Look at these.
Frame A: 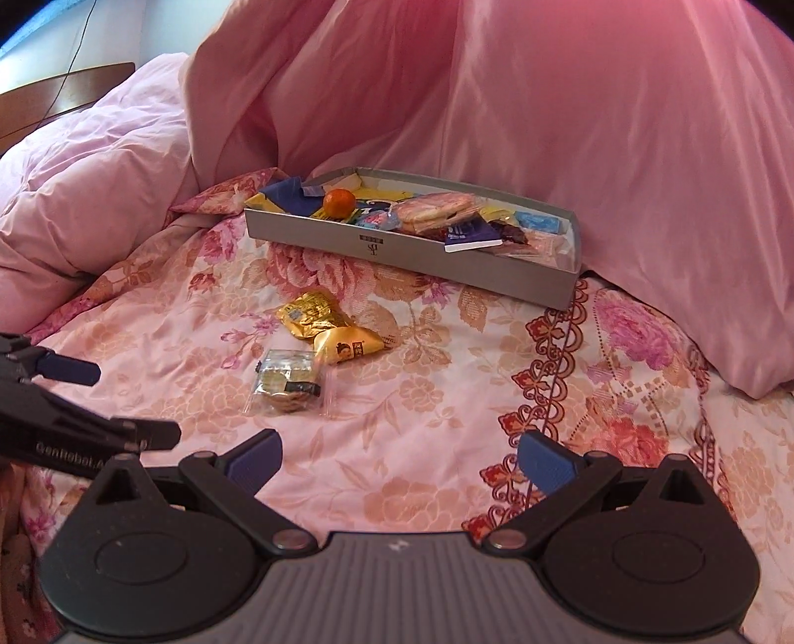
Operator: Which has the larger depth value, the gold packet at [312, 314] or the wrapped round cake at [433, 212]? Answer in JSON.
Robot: {"answer": "gold packet"}
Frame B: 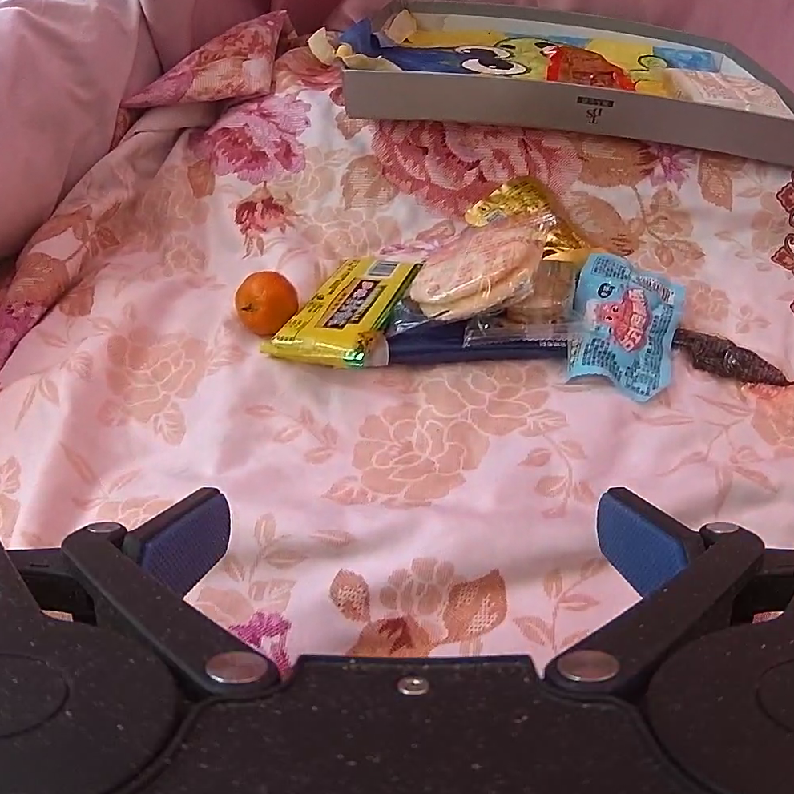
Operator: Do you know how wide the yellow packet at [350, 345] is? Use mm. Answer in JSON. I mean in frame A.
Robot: {"answer_mm": 30}
